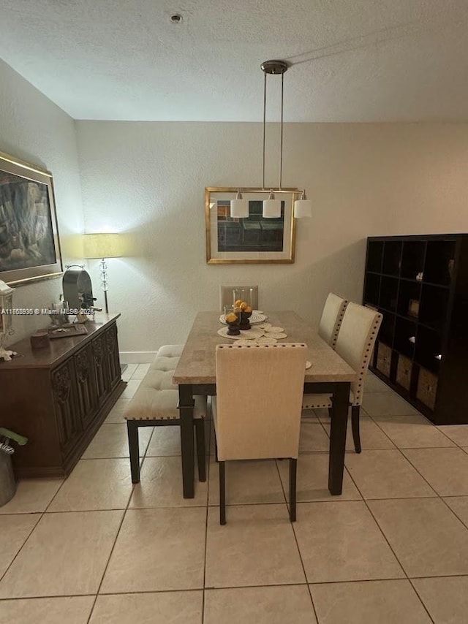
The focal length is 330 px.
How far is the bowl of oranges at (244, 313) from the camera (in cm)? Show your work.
Opposite edges: (239, 299), (248, 329)
Real size ~ 22.9 cm
Size in the image = sqrt((248 - 239)**2 + (329 - 299)**2) = 31 px
Depth = focal length * real size / size in the image = 330 * 22.9 / 31 = 243.8 cm
